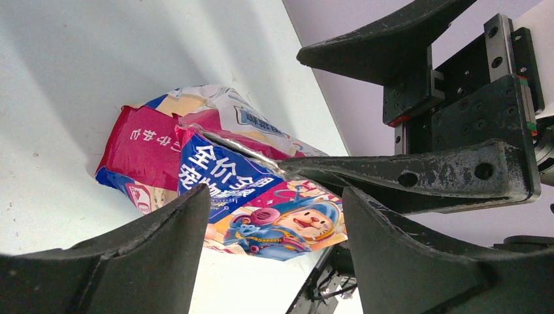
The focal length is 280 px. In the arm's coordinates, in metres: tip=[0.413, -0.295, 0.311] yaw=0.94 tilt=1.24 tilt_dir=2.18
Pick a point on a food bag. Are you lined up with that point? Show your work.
Food bag: pixel (191, 139)
Spot straight below the gripper: (112, 208)
Gap right in the picture ≈ -0.011 m (measured in the arm's xy plane; from this camera angle, the point appears right of the landing spot)
Gap up in the picture ≈ 0.043 m
Picture right, in the arm's axes = (cos(yaw), sin(yaw)) = (cos(0.94), sin(0.94)) = (0.590, 0.808)
Picture up, in the arm's axes = (-sin(yaw), cos(yaw)) = (-0.808, 0.590)
Move = gap right × picture right + gap up × picture up = -0.011 × (0.590, 0.808) + 0.043 × (-0.808, 0.590) = (-0.041, 0.016) m
New position = tip + move = (0.413, -0.295) + (-0.041, 0.016) = (0.372, -0.279) m
Length of the move = √((-0.041)² + 0.016²) = 0.044 m
Lined up (within 0.02 m)? 0.044 ≥ 0.02, so no
